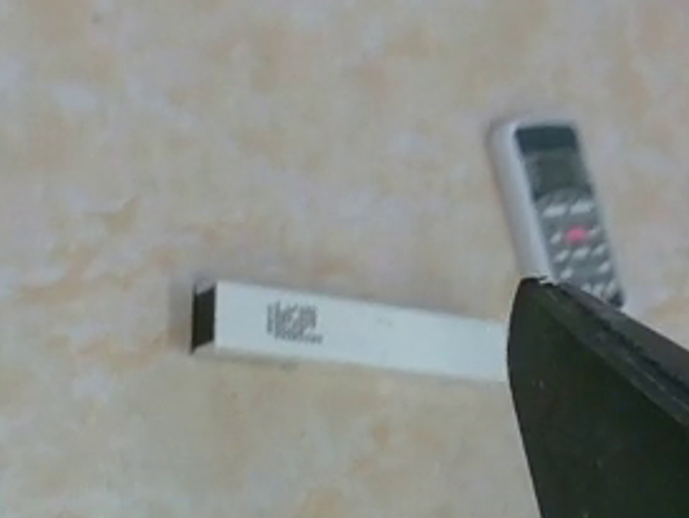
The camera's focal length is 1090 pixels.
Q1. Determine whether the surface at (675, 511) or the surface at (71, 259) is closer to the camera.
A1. the surface at (675, 511)

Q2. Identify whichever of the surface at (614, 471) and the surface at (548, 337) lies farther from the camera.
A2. the surface at (548, 337)

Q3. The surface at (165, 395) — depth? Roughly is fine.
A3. about 46 cm

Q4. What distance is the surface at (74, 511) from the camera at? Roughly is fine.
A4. about 43 cm

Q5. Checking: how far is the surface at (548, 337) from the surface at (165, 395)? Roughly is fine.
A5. about 33 cm

